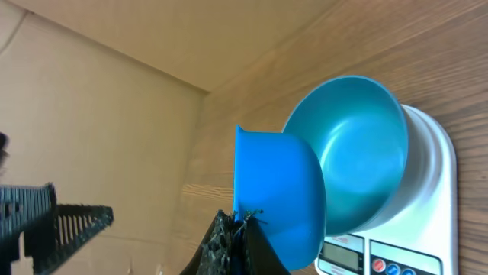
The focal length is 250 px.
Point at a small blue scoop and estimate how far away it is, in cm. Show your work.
Position in the image: (278, 179)
Opposite edges: (234, 198), (325, 198)
Size in pixels = 325 - 234 = 91 px
True size ≈ 4.0 cm
Depth = focal length · true size / size in pixels = 250 · 4.0 / 91 = 11.0 cm
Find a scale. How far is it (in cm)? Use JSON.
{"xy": [409, 247], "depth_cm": 23.8}
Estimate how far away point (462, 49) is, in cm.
26.8
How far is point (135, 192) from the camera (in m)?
0.858
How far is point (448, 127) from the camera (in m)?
0.257
